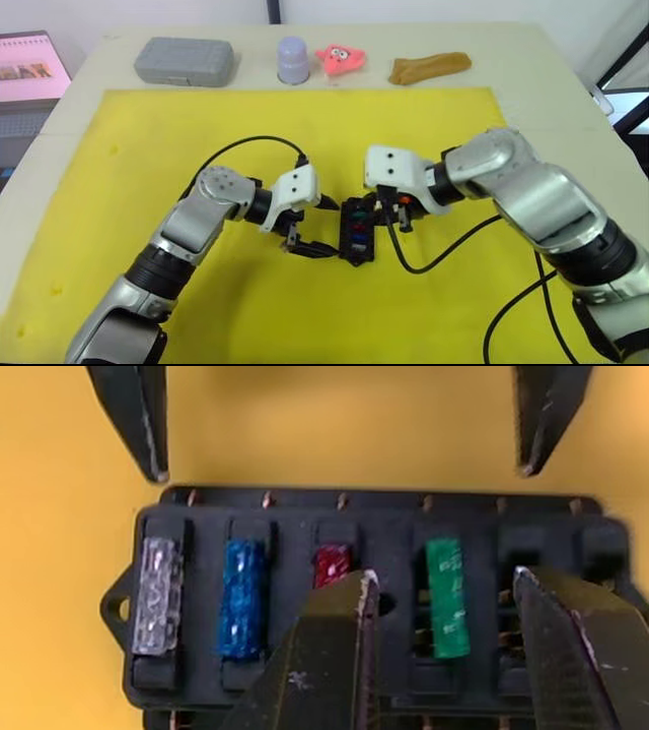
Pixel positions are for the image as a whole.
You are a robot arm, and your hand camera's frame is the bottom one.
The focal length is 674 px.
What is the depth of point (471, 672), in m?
0.119
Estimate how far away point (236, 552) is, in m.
0.116
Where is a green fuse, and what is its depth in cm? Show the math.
Position in the image: (445, 598)
Edges: (443, 537), (452, 656)
Span in the image = sqrt((452 - 443)**2 + (656 - 537)**2) = 119 px
Actual span ~ 2.1 cm
Depth = focal length * actual span / span in the image = 674 * 2.1 / 119 = 11.9 cm
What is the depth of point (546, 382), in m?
0.123
